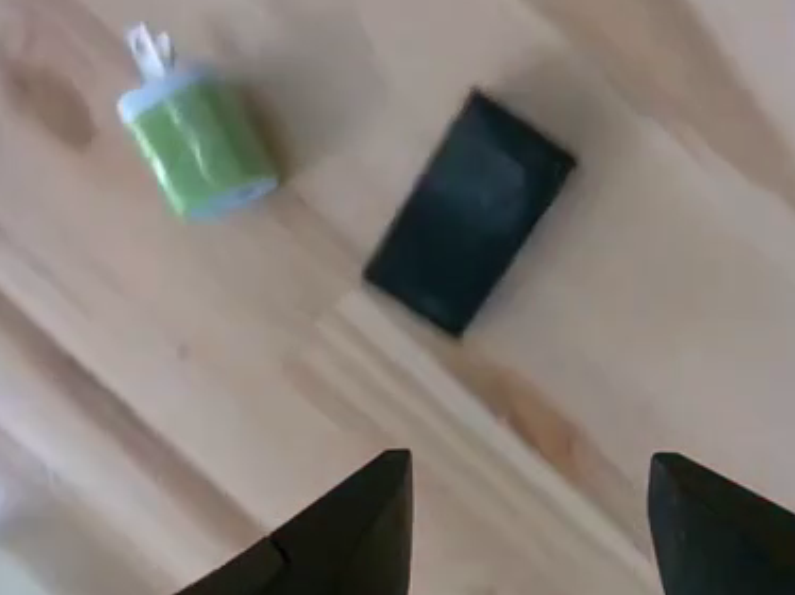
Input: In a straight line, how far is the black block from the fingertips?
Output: 4.0 inches
